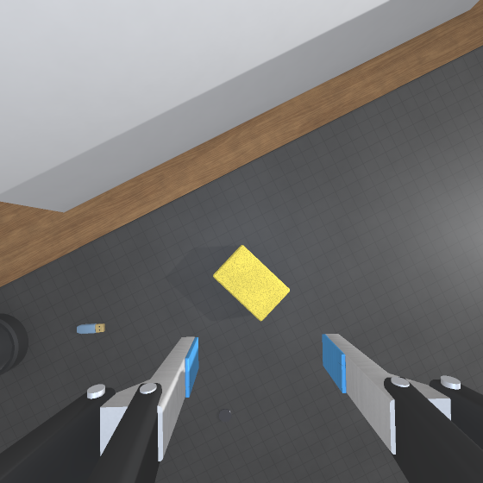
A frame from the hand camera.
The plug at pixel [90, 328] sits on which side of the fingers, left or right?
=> Left.
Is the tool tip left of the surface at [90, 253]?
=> Nope.
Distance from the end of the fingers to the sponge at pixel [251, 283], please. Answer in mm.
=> 224 millimetres.
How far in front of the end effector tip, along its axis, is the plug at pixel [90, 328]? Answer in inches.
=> 10.0 inches.
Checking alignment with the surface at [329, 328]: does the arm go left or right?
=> Right.
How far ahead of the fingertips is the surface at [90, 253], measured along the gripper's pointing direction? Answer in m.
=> 0.261 metres.
